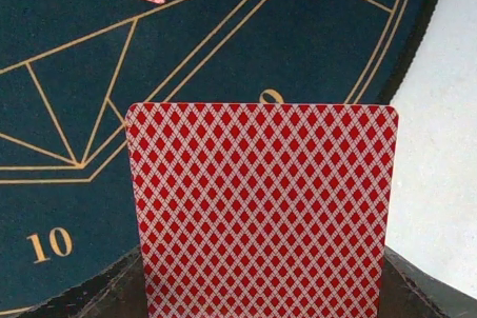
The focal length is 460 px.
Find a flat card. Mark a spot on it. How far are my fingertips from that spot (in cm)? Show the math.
Where the fingertips would meet: at (262, 250), depth ≈ 14.9 cm
Flat card: at (261, 175), depth ≈ 10.9 cm
Forward = object depth − fingertip depth = 10.9 − 14.9 = -4.0 cm
Right of the fingertips ≈ 0.0 cm
Down from the fingertips ≈ -2.3 cm
Straight-line distance = √(forward² + right² + down²) = √((-4.0)² + 0.0² + (-2.3)²) = 4.6 cm
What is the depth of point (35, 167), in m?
0.24
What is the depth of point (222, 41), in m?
0.25
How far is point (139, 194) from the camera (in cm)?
11.1
